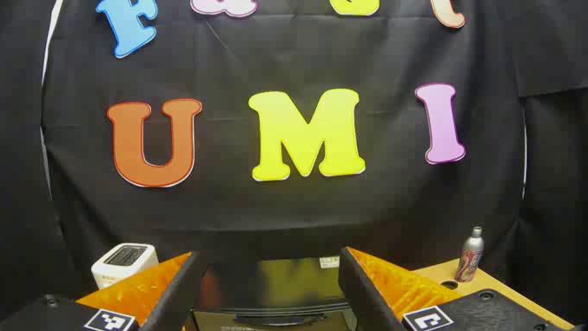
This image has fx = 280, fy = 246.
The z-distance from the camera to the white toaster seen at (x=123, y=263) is 0.500 m.
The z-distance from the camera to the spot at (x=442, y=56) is 0.776 m.
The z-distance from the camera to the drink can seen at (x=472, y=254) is 0.549 m.
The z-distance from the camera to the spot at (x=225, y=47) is 0.724 m.
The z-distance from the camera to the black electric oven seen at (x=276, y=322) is 0.338 m.
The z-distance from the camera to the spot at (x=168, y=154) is 0.740 m.
